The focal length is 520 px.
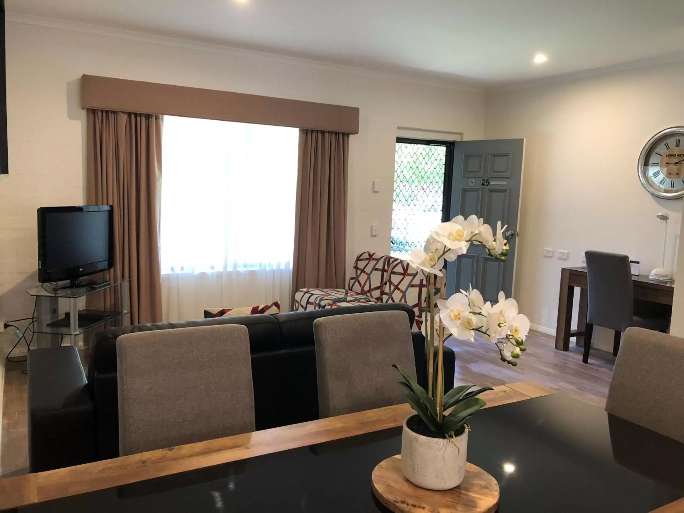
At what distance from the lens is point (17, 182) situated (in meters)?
3.95

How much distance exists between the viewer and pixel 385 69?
524cm

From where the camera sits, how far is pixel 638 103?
15.1 ft

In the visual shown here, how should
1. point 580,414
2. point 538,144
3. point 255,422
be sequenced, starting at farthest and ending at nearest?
point 538,144, point 255,422, point 580,414

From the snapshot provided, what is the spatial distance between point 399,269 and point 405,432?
375 cm

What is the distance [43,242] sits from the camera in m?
3.52

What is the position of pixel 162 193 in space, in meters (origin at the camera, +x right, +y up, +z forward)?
(-1.54, 0.54, 4.48)

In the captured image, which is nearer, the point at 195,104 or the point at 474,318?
the point at 474,318

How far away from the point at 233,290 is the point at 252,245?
1.50ft

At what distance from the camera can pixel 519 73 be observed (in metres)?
5.16

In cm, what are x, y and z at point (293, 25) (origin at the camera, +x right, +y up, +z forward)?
(-36, 171, 387)

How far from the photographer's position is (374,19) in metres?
3.65

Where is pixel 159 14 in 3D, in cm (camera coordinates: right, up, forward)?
(-131, 173, 372)

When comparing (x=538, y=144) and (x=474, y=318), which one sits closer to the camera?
(x=474, y=318)

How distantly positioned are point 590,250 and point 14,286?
478cm

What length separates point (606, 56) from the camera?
4418mm

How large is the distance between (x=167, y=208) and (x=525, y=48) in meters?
3.28

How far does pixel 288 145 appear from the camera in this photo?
5.01 m

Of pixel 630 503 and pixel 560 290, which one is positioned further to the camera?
pixel 560 290

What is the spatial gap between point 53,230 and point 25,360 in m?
1.18

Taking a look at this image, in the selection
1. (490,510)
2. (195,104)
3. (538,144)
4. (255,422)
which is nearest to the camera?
(490,510)

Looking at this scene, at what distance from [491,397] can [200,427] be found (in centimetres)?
94

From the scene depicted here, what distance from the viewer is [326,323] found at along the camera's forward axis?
5.68 feet
